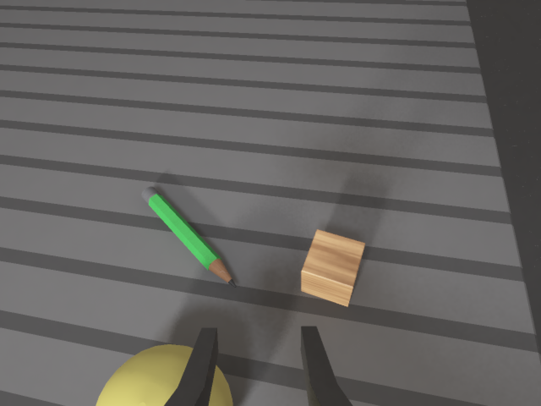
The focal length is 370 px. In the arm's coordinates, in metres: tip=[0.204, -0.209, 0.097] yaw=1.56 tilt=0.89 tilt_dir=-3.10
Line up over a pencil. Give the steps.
Pencil: at (187, 234)
Going straight down, the gripper lands at: (273, 382)
Offset right in the image ≈ -0.051 m
Offset up in the image ≈ 0.084 m
Image right, in the arm's axes = (cos(yaw), sin(yaw)) = (cos(1.56), sin(1.56)) = (0.011, 1.000)
Image up, in the arm's axes = (-sin(yaw), cos(yaw)) = (-1.000, 0.011)
Move = offset right × image right + offset up × image up = -0.051 × (0.011, 1.000) + 0.084 × (-1.000, 0.011) = (-0.085, -0.050) m
Goal = tip + move = (0.204, -0.209) + (-0.085, -0.050) = (0.119, -0.259) m
Distance to move = √((-0.085)² + (-0.050)²) = 0.099 m
Lined up to begin with (within 0.02 m)? 0.099 ≥ 0.02, so no
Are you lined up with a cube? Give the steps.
Cube: at (331, 266)
Going straight down, the gripper lands at: (273, 382)
Offset right in the image ≈ 0.033 m
Offset up in the image ≈ 0.049 m
Image right, in the arm's axes = (cos(yaw), sin(yaw)) = (cos(1.56), sin(1.56)) = (0.011, 1.000)
Image up, in the arm's axes = (-sin(yaw), cos(yaw)) = (-1.000, 0.011)
Move = offset right × image right + offset up × image up = 0.033 × (0.011, 1.000) + 0.049 × (-1.000, 0.011) = (-0.049, 0.034) m
Goal = tip + move = (0.204, -0.209) + (-0.049, 0.034) = (0.155, -0.175) m
Distance to move = √((-0.049)² + 0.034²) = 0.060 m
Lined up (within 0.02 m)? 0.060 ≥ 0.02, so no
